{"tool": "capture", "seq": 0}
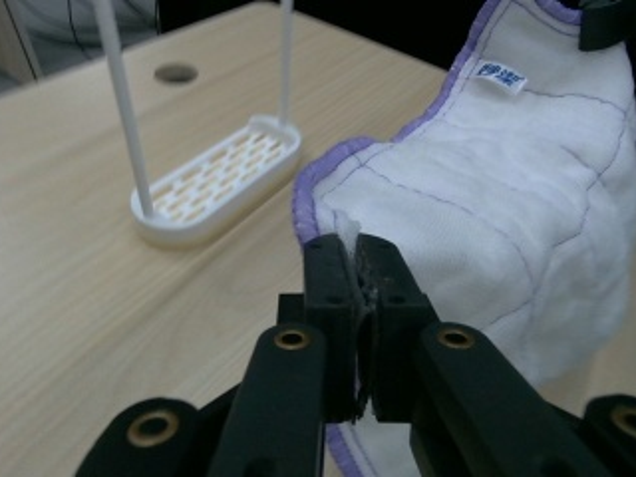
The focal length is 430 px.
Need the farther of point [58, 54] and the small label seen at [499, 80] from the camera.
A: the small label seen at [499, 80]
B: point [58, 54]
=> B
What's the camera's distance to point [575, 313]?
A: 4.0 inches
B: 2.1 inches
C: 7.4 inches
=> C
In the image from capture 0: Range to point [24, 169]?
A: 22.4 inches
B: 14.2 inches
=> B
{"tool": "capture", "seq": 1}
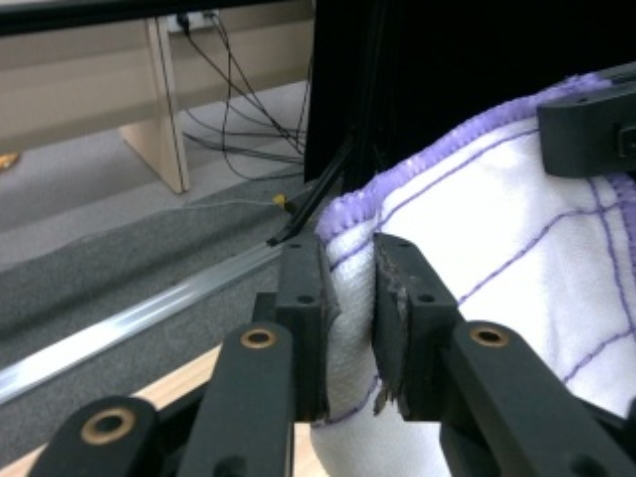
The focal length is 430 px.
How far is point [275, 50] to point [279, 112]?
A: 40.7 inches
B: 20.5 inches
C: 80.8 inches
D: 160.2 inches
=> B
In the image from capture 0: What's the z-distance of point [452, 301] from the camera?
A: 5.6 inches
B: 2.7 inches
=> A
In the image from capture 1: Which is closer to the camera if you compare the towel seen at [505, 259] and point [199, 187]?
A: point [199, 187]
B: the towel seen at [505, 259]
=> B
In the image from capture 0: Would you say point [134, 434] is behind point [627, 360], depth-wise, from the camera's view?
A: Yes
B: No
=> B
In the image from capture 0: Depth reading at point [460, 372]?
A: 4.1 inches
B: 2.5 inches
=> B
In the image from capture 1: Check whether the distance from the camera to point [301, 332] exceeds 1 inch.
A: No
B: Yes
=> B
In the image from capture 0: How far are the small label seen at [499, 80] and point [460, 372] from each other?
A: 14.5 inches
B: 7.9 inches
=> B
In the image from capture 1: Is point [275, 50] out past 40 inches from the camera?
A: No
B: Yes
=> B
